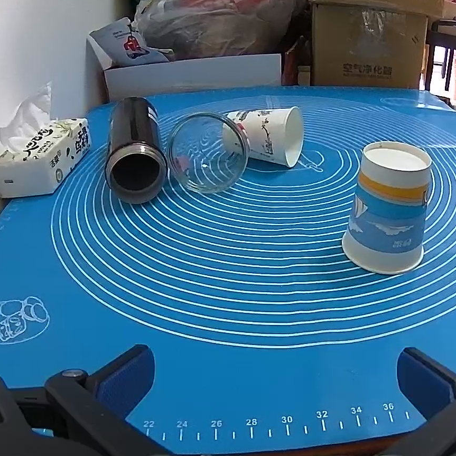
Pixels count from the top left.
**Suppose the image is a map with north at the top. Is the white patterned paper cup at (270, 135) north of the blue-and-white paper cup at (388, 207)?**
yes

**Which way should the wrist shift in the image, left or right, to go from hovering above the tissue pack to hovering above the blue-and-white paper cup at (388, 207)?**
right

**If you cropped rows off the top of the photo one at a time, which of the white patterned paper cup at (270, 135) or the blue-and-white paper cup at (388, 207) would disappear first?**
the white patterned paper cup

**Suppose someone exchanges the positions of the black flask and the tissue pack; where would the tissue pack sit relative to the black flask in the photo, right or left?**
right

**If a depth image from this camera shows near things brighter, would the blue-and-white paper cup at (388, 207) appear darker than the white patterned paper cup at (270, 135)?**
no

**If they were exactly equal in size, which would fill less of the frame: the white patterned paper cup at (270, 135) or the blue-and-white paper cup at (388, 207)?**
the white patterned paper cup

